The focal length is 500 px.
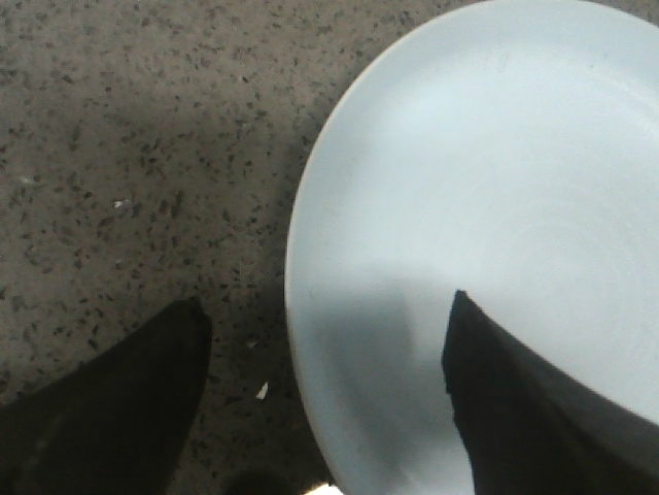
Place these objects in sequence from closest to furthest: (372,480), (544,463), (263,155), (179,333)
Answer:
(544,463) < (179,333) < (372,480) < (263,155)

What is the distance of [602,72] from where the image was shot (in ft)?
0.583

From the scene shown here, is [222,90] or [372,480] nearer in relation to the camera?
[372,480]

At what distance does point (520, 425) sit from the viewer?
0.271 ft

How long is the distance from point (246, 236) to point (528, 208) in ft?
0.305

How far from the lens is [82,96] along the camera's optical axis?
14.6 centimetres

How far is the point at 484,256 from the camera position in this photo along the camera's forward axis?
162 millimetres

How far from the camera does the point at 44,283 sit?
13.4 cm

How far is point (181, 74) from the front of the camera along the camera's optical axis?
15.4 centimetres

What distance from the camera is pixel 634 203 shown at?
0.178 metres

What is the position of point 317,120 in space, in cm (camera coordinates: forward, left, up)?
(16.0, 0.4, 3.3)

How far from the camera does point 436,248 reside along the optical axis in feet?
0.521

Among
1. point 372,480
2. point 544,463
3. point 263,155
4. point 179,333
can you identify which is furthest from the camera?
point 263,155

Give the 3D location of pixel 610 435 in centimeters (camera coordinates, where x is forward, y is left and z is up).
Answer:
(6.8, -3.7, -2.8)

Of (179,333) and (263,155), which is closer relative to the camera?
(179,333)

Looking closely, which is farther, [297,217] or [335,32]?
[335,32]

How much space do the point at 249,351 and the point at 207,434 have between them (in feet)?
0.077

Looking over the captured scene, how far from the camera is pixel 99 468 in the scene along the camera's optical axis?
0.245ft

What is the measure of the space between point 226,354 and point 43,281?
5.1cm

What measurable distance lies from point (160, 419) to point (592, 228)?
0.147 meters

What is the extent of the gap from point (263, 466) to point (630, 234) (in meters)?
0.141

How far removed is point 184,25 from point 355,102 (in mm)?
61

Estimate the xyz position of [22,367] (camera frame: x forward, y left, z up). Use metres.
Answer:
(0.129, 0.078, -0.036)
